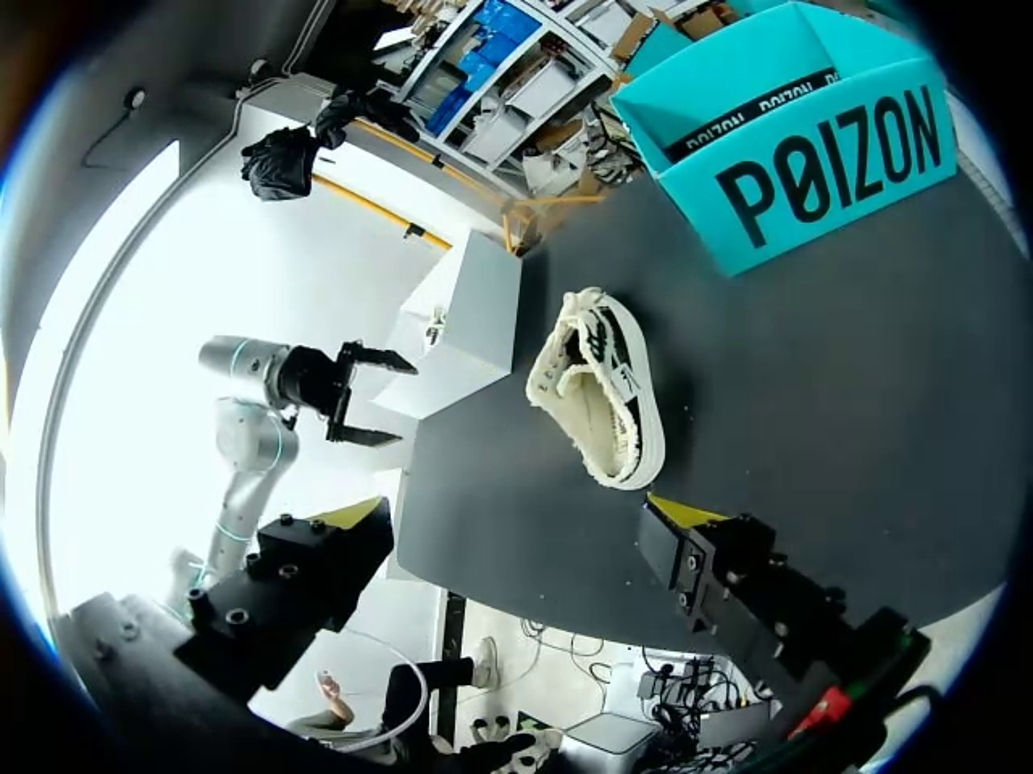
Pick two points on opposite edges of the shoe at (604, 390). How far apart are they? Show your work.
Real span ≈ 12.5 cm
Edge pixels: (534, 405), (651, 381)
Apparent span = sqrt((651 - 534)^2 + (405 - 381)^2) = 119 px
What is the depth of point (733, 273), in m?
0.300
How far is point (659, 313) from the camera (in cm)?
37.8
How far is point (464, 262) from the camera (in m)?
0.598
